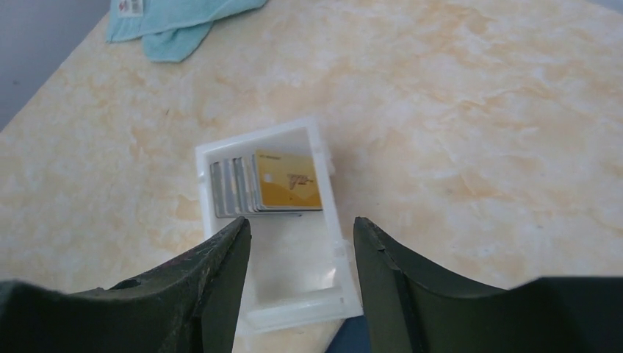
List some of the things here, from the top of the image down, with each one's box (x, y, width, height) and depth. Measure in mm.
light blue cloth: [107, 0, 160, 62], 424 mm
white plastic tray: [195, 118, 168, 217], 334 mm
yellow card: [256, 150, 66, 60], 303 mm

